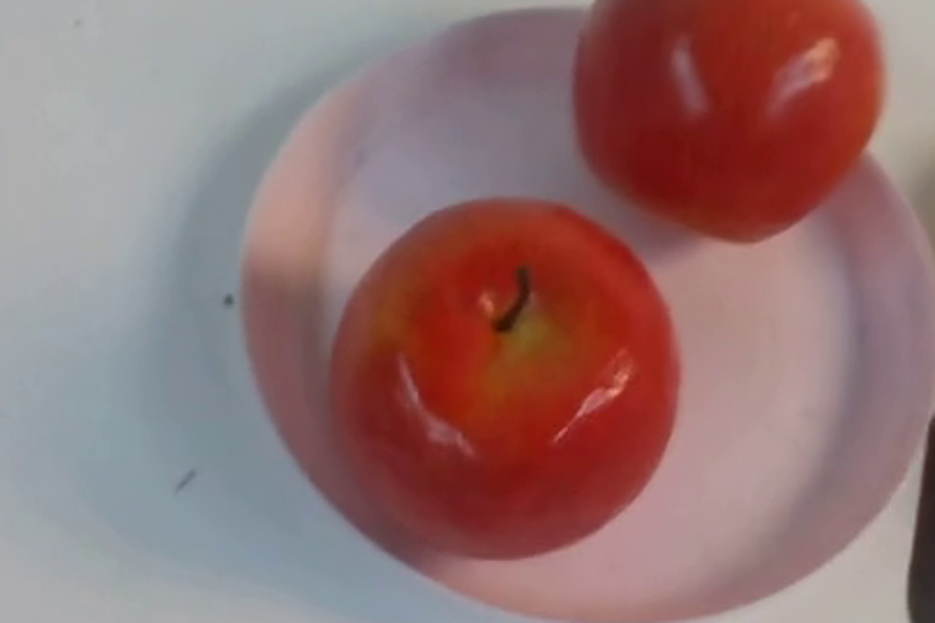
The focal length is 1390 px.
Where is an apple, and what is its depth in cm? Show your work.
Pixel: (504, 384)
Opposite edges: (504, 199), (504, 557)
Size in pixels = 557 - 199 = 358 px
Actual size ≈ 7.8 cm
Depth = focal length · actual size / size in pixels = 1390 · 7.8 / 358 = 30.3 cm
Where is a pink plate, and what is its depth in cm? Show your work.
Pixel: (811, 328)
Opposite edges: (268, 175), (890, 491)
Size in pixels = √((890 - 268)² + (491 - 175)²) = 698 px
Actual size ≈ 17.8 cm
Depth = focal length · actual size / size in pixels = 1390 · 17.8 / 698 = 35.4 cm
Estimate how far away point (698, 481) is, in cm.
35.4
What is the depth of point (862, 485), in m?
0.350
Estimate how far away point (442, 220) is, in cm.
30.9
